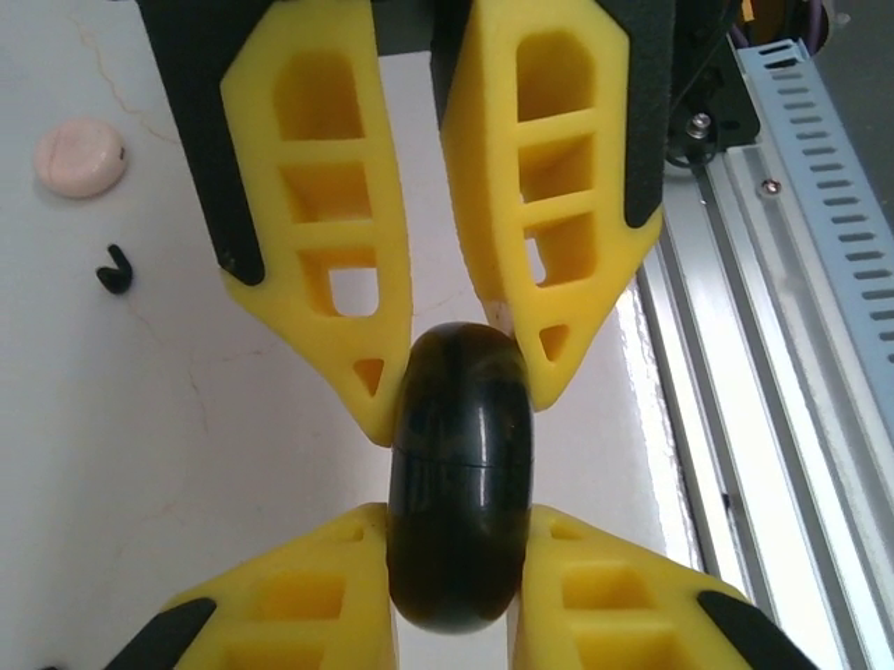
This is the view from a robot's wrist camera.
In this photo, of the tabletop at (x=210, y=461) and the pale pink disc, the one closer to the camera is the tabletop.
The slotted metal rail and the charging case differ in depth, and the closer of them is the charging case.
